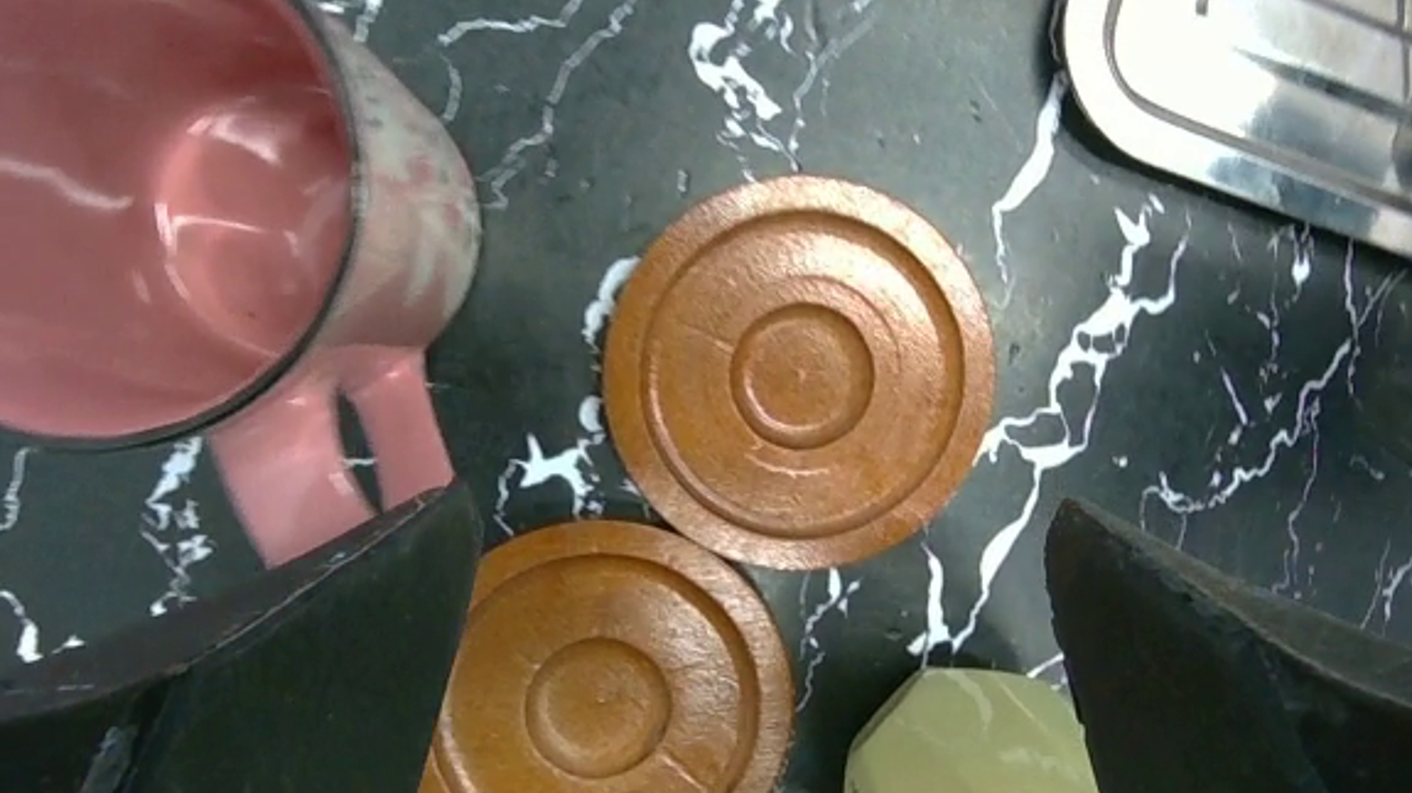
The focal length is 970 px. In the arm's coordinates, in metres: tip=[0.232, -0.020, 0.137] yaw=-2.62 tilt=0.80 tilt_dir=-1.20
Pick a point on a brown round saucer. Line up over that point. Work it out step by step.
Brown round saucer: at (615, 727)
Going straight down, the gripper lands at: (698, 425)
Error right in the image ≈ -0.023 m
Error up in the image ≈ -0.087 m
Image right, in the arm's axes = (cos(yaw), sin(yaw)) = (cos(-2.62), sin(-2.62)) = (-0.867, -0.498)
Image up, in the arm's axes = (-sin(yaw), cos(yaw)) = (0.498, -0.867)
Move = error right · image right + error up · image up = -0.023 · (-0.867, -0.498) + (-0.087) · (0.498, -0.867) = (-0.023, 0.087) m
Goal = tip + move = (0.232, -0.020) + (-0.023, 0.087) = (0.209, 0.067) m
Length of the move = √((-0.023)² + 0.087²) = 0.090 m
Lined up to begin with (within 0.02 m)? 0.090 ≥ 0.02, so no
